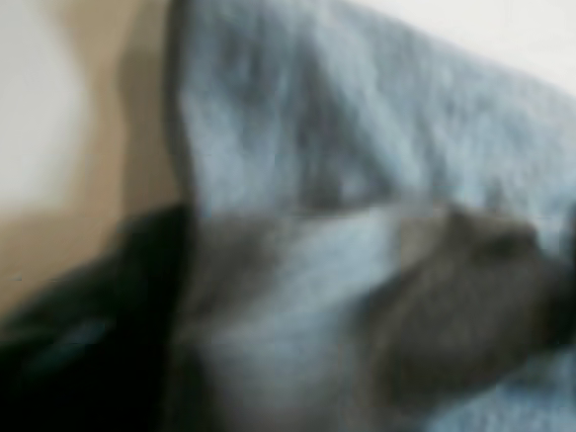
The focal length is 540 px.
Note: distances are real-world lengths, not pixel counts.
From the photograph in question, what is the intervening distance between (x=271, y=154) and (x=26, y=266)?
5.0cm

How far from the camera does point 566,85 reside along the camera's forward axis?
14.8cm

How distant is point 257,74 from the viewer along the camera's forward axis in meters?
0.108

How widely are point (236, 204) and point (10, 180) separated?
0.143 ft

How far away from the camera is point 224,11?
11.0 cm

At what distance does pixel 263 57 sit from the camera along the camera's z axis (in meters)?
0.108

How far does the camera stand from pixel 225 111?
0.107 meters

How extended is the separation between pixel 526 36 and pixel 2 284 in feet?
0.462

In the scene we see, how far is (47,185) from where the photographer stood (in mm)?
116

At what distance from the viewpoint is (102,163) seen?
0.391 feet

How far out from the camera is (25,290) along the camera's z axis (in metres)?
0.111

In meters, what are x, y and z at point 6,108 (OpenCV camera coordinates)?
(-0.052, -0.020, 0.118)

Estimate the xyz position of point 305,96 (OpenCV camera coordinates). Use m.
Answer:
(0.004, -0.023, 0.108)

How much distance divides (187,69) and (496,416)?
0.094 meters

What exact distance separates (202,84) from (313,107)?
0.021 meters

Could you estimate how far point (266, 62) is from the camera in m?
0.108

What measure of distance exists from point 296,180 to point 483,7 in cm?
8.4

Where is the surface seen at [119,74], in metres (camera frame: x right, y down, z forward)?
(-0.033, -0.029, 0.124)
